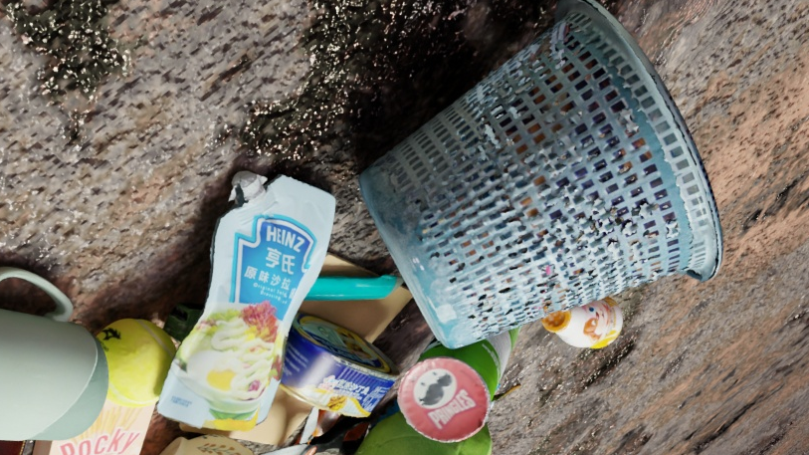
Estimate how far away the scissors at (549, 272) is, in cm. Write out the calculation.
Edge pixels: (538, 232), (556, 311)
Actual span parallel to the image plane ≈ 7.9 cm
Span in the image = √((556 - 538)² + (311 - 232)²) = 81 px
Focal length ≈ 910 px
Depth = focal length × actual span / span in the image = 910 × 7.9 / 81 = 88.8 cm
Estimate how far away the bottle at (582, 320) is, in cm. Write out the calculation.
Edge pixels: (546, 330), (622, 309)
Actual span parallel to the image plane ≈ 8.8 cm
Span in the image = √((622 - 546)² + (330 - 309)²) = 79 px
Depth = focal length × actual span / span in the image = 910 × 8.8 / 79 = 101.4 cm
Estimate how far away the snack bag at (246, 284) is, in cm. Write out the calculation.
Edge pixels: (292, 178), (208, 429)
Actual span parallel to the image plane ≈ 19.3 cm
Span in the image = √((292 - 208)² + (429 - 178)²) = 265 px
Depth = focal length × actual span / span in the image = 910 × 19.3 / 265 = 66.3 cm
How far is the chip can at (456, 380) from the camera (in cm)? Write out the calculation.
Edge pixels: (406, 423), (517, 330)
Actual span parallel to the image plane ≈ 12.6 cm
Span in the image = √((517 - 406)² + (423 - 330)²) = 145 px
Depth = focal length × actual span / span in the image = 910 × 12.6 / 145 = 79.1 cm
